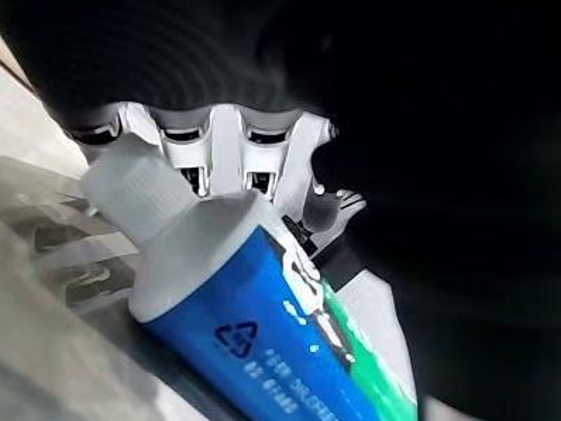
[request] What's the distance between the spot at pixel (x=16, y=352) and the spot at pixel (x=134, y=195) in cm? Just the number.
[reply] 5.2
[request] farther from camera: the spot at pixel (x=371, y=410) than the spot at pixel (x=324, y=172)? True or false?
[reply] True.
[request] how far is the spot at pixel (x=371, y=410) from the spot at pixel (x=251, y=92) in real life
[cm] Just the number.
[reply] 12.1
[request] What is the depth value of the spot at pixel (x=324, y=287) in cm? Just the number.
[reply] 15.3
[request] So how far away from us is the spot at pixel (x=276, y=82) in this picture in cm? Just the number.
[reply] 7.6
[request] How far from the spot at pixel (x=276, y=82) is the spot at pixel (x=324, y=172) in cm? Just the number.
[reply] 1.7
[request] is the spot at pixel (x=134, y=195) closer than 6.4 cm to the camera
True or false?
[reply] False.
